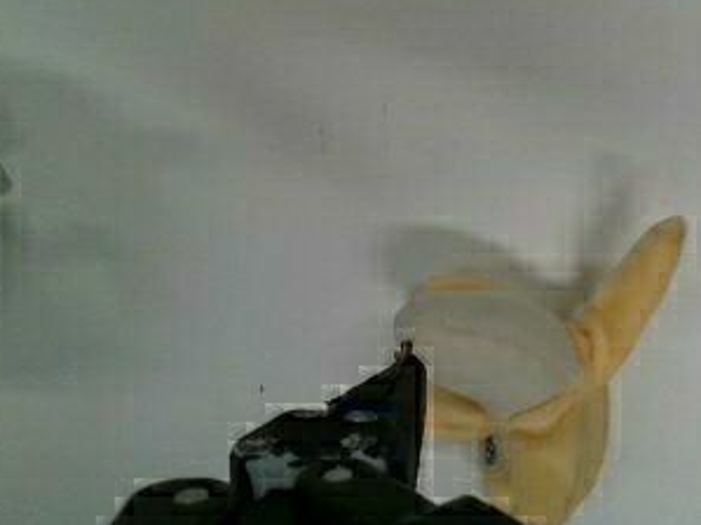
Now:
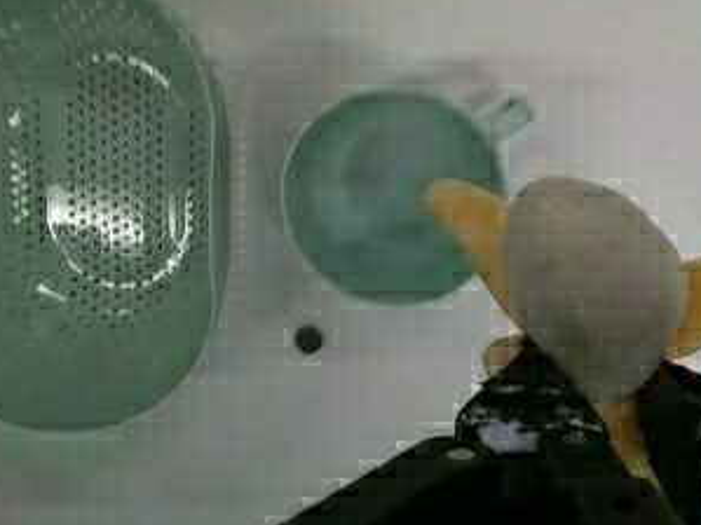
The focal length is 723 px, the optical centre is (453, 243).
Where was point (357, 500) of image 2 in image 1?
on the gripper
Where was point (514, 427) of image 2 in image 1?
on the gripper
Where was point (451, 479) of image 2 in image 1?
on the gripper
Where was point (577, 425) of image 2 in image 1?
on the gripper
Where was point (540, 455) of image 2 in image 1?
on the gripper
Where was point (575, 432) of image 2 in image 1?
on the gripper
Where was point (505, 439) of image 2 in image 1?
on the gripper
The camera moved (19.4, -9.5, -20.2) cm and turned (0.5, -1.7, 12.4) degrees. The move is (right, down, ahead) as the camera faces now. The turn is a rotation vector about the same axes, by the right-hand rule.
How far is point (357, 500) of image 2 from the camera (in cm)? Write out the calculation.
Match in image 1: it moves with the camera, so can't triangulate
Estimated depth ≈ 9.6 cm
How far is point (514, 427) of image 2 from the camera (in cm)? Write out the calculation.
Match in image 1: it moves with the camera, so can't triangulate
Estimated depth ≈ 11.8 cm
